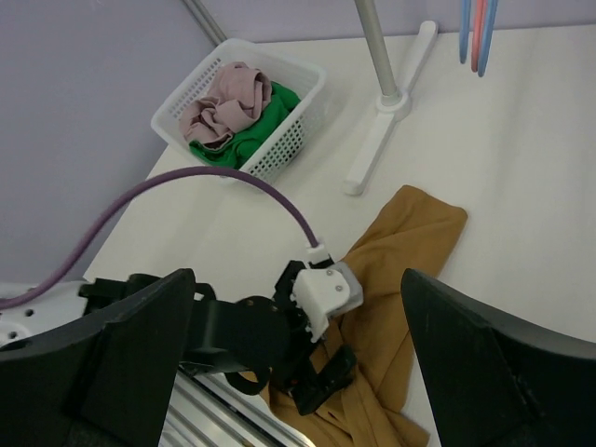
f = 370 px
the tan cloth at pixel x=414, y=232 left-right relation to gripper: right
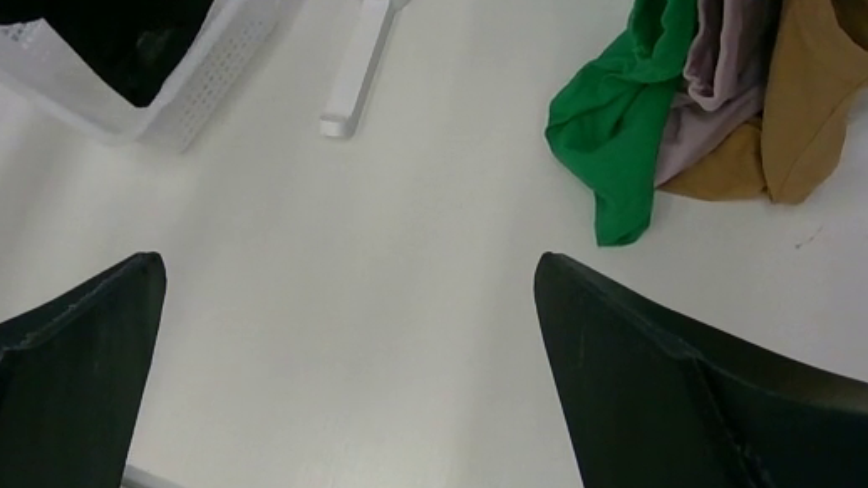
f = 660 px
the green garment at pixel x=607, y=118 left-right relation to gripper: right
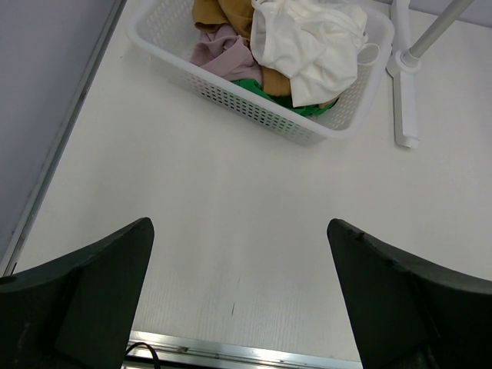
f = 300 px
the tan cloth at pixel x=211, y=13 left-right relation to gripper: left
